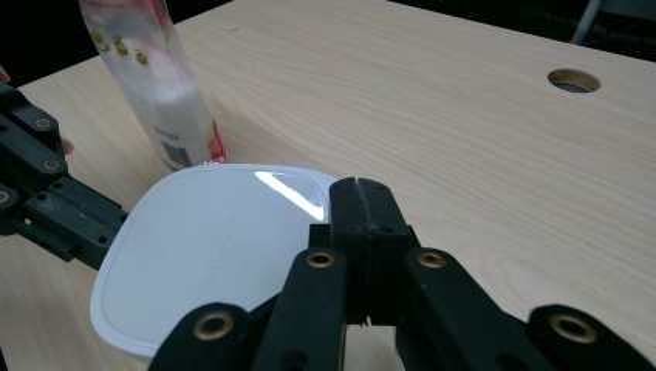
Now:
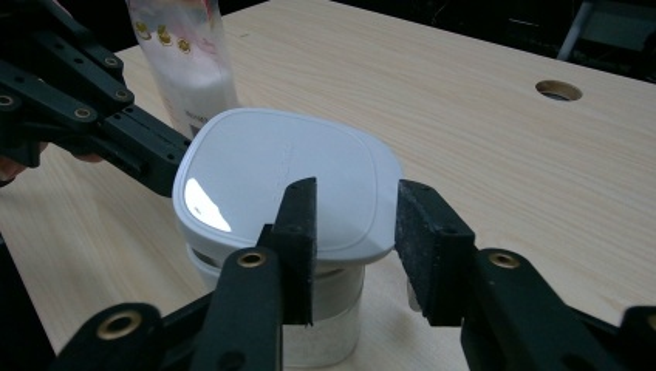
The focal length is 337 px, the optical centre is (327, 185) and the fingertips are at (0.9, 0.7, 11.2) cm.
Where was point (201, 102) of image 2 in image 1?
[169, 118]
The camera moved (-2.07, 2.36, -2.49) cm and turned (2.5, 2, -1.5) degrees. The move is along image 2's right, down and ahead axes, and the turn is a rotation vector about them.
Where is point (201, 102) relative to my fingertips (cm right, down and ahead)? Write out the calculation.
Match in image 1: (169, 118)
Lens distortion: small
Without the rotation = (169, 118) rotated by (-2.5, -2, 1.5) degrees = (157, 128)
Disparity in x = 157 - 201 = -44 px
Pixels from centre = 157 - 327 = -170 px
Depth = (focal length · move right - pixels from centre · move ahead) / disparity = (337 · (-2.07) - (-170) · (-2.49)) / (-44) = (-697.59 - 423.3) / (-44) = -1120.89 / (-44) = 25.5 cm
Right of the camera = (x - centre x) · depth / focal length = (201 - 327) · 25.5 / 337 = -9.5 cm
Down from the camera = (y - centre y) · depth / focal length = (102 - 185) · 25.5 / 337 = -6.3 cm
Offset = (right, down, depth) - fingertips = (-9.5, -6.3, 25.5) - (0.9, 0.7, 11.2) = (-10.4, -7.0, 14.3) cm
Is that point where the fingertips would close? no
